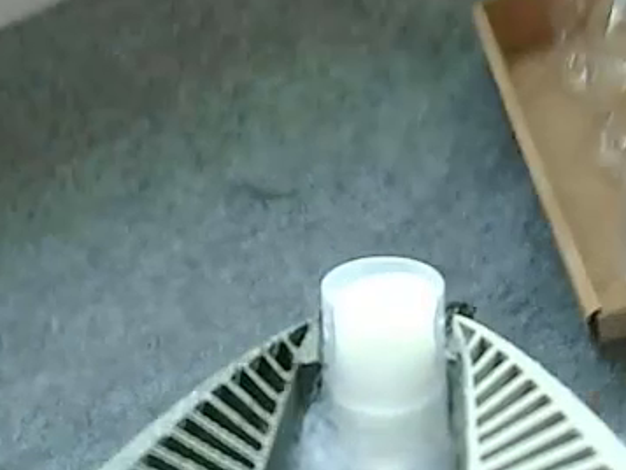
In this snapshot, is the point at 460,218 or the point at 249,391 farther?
the point at 460,218

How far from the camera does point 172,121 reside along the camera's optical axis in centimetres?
43.9

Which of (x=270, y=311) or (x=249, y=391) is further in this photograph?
(x=270, y=311)

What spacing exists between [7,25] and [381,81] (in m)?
0.261

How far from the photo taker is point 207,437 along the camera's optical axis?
10.6 cm

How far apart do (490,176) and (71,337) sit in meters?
0.224

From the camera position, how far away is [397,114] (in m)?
0.391

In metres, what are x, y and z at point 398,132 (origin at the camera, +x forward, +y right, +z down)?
(0.387, 0.042, -0.051)

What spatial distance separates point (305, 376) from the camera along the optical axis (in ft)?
0.418

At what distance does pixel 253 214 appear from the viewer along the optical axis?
1.310 feet

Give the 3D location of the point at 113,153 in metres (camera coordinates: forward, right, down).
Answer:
(0.446, -0.111, -0.045)

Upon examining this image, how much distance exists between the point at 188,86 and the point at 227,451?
36.2 centimetres

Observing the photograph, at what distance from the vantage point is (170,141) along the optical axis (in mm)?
435

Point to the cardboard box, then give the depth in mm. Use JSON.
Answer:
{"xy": [530, 144], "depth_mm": 314}

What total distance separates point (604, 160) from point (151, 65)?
258 mm

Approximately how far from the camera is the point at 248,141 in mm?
417

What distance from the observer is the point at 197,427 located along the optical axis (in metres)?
0.107

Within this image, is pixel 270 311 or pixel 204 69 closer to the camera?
pixel 270 311
